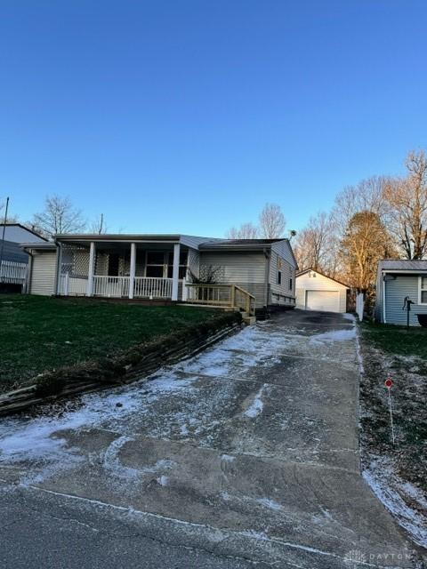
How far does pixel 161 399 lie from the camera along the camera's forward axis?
5453 mm

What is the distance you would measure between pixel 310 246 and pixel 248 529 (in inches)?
1679

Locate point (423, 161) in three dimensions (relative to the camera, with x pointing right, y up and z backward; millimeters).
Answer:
(16815, 9848, -30562)

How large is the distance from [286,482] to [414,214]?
33.1 m

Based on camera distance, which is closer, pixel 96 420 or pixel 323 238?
pixel 96 420

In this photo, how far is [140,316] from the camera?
1065cm

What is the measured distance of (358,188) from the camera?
36562 millimetres

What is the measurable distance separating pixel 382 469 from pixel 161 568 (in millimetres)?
2477

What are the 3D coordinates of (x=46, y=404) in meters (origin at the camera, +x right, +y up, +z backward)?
(-2.10, -1.51, -4.82)

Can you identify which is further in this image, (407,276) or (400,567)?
(407,276)

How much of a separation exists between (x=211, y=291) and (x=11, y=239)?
1410 centimetres

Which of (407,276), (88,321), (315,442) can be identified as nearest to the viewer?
(315,442)

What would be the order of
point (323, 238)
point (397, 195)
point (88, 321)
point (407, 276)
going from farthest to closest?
point (323, 238) → point (397, 195) → point (407, 276) → point (88, 321)

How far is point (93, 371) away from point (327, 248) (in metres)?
39.5

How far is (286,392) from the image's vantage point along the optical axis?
591 cm

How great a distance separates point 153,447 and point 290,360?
462 centimetres

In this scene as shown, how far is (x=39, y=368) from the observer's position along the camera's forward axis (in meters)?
5.44

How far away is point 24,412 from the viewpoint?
4555 millimetres

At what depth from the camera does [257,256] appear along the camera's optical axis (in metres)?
17.1

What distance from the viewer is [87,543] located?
2396 mm

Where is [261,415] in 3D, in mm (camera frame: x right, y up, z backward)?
(629, -1701, -4957)

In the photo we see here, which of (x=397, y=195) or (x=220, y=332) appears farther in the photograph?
(x=397, y=195)

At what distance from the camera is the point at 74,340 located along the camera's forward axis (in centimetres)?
721
